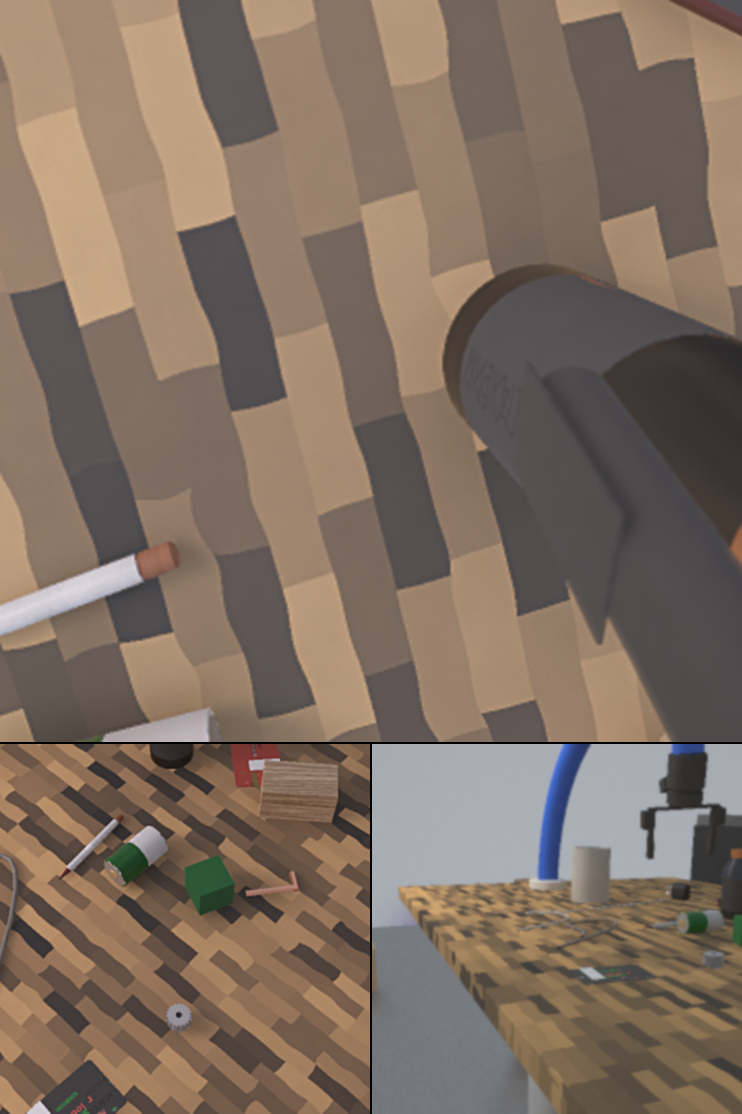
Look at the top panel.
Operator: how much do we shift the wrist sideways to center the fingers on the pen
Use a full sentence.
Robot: With respect to the gripper tips, the lateral displacement of the pen is 50 millimetres left.
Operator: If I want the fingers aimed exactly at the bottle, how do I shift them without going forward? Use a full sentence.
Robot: Centering the claw on the bottle means moving it 86 millimetres right and 14 millimetres down.
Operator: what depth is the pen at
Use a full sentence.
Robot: The pen sits 221 millimetres from the camera.
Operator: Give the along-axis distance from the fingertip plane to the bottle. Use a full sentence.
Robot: The bottle lies ahead of the gripper tips, along the gripper axis, by 12 millimetres.
